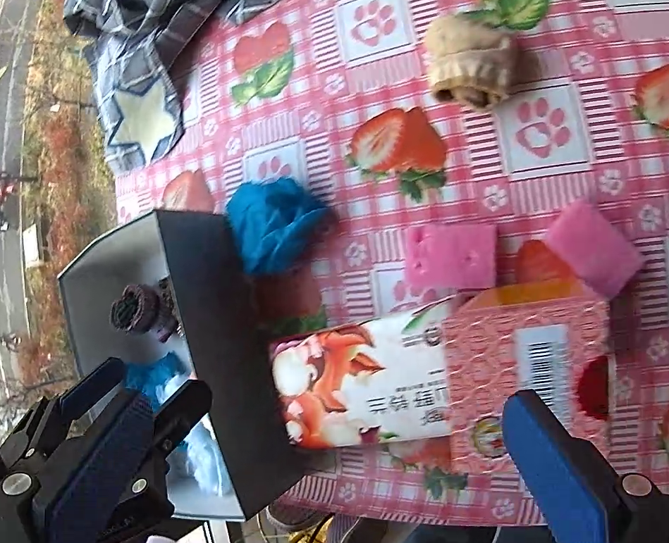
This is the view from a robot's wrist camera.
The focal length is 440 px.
<question>Depth reading at the spot at pixel column 60, row 499? Report lengths in mm. Tell me briefly.</question>
<answer>The distance from the camera to the spot at pixel column 60, row 499 is 63 mm.</answer>
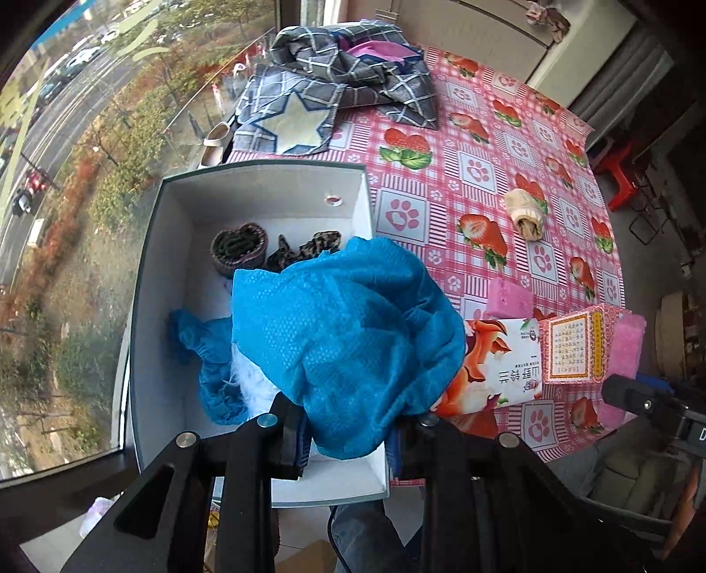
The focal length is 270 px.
<question>Depth reading at the spot at pixel column 298, row 267? Report lengths in mm. Tell me briefly.</question>
<answer>The distance from the camera to the spot at pixel column 298, row 267 is 85 mm.</answer>
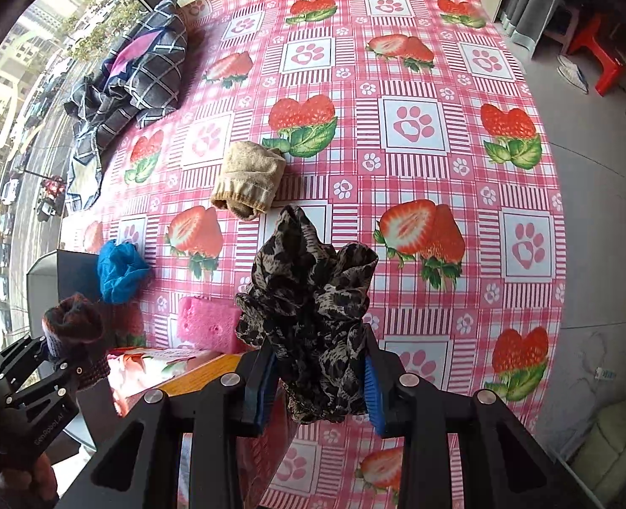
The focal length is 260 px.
<question>Depth reading at the spot at pixel column 390, row 98? Report lengths in mm. Tell me briefly.</question>
<answer>The distance from the camera to the spot at pixel column 390, row 98 is 243 mm.</answer>
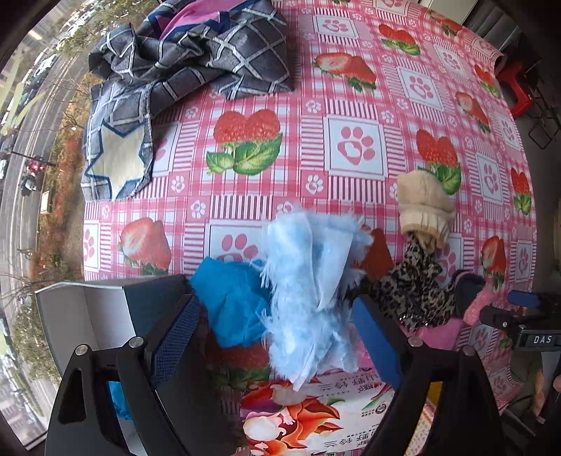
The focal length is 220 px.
<question>Depth reading at the spot at pixel column 133, row 310? Report lengths in mm. Tell me briefly.</question>
<answer>The distance from the camera to the spot at pixel column 133, row 310 is 126 mm.</answer>
